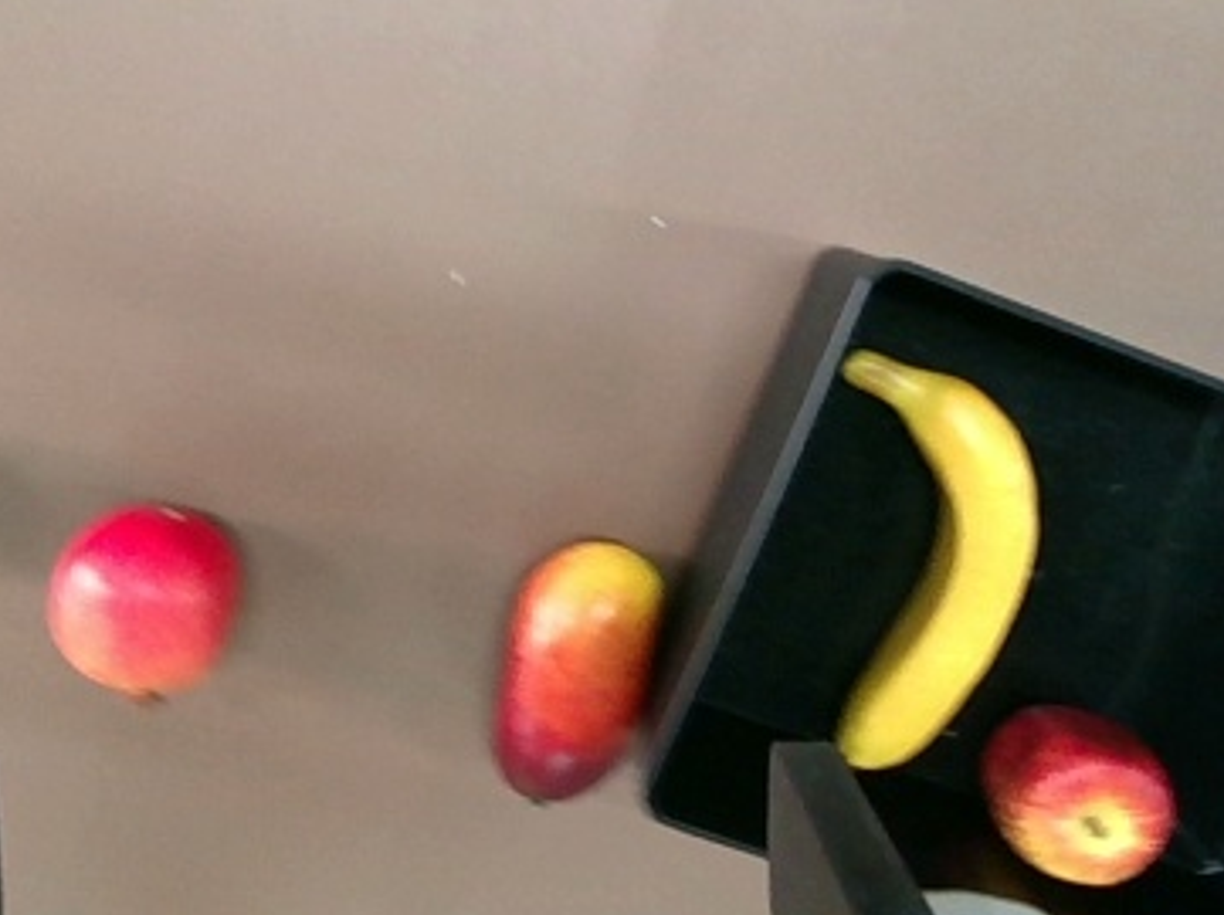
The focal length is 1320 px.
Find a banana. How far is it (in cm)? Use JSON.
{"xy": [944, 642], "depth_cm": 55.9}
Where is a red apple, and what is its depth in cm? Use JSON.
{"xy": [1079, 794], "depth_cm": 55.7}
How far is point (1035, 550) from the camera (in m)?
0.60
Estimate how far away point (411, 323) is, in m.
0.58
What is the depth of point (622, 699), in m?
0.55
